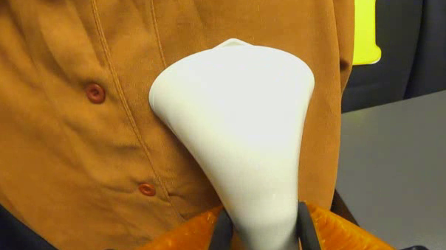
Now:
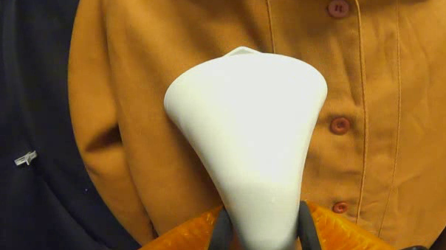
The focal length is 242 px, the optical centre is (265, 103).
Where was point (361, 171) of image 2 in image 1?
[141, 144]
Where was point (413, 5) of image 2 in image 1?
out of view
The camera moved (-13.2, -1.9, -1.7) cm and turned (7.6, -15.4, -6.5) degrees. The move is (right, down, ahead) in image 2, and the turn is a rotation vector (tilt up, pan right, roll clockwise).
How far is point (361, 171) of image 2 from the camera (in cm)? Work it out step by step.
Same point in image 1: (141, 144)
Lens distortion: too large to triangulate
Estimated depth ~ 18.8 cm
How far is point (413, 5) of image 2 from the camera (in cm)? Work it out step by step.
Same point in image 1: out of view, so can't triangulate
Estimated depth ~ 15.3 cm
